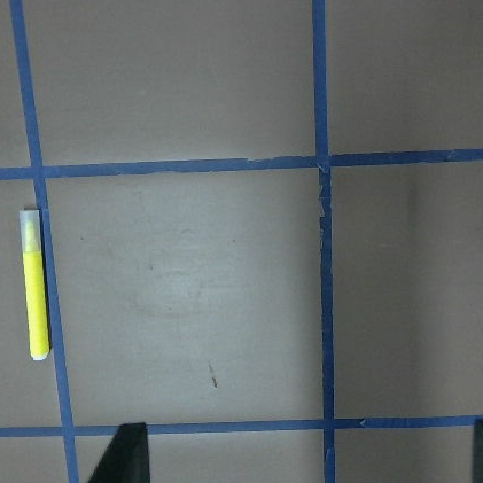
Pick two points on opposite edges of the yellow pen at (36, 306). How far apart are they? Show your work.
Real size ≈ 13.2 cm
Edge pixels: (29, 210), (40, 360)
Apparent size = sqrt((40 - 29)^2 + (360 - 210)^2) = 150 px
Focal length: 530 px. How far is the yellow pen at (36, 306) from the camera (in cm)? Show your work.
Distance from the camera = focal length * real size / apparent size = 530 * 13.2 / 150 = 46.6 cm
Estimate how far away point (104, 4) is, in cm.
42.4
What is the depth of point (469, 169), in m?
0.444
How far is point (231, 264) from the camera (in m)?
0.463
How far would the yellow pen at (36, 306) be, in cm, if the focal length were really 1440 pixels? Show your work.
Distance from the camera = focal length * real size / apparent size = 1440 * 13.2 / 150 = 126.7 cm
